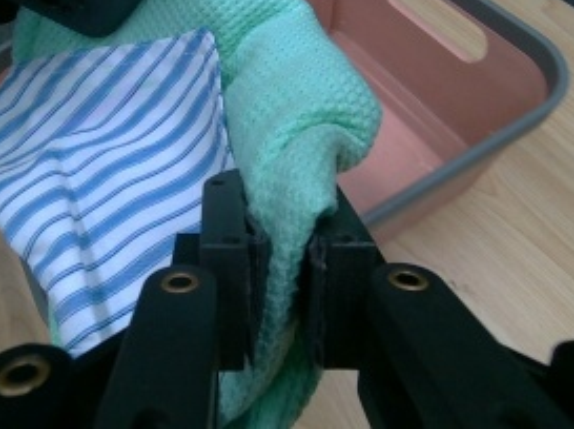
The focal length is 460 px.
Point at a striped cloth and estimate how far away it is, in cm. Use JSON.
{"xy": [93, 148], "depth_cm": 13.9}
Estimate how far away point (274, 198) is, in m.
0.087
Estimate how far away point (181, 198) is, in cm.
12.0
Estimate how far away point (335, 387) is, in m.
0.233
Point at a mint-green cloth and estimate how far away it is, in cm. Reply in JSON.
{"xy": [301, 108], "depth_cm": 9.3}
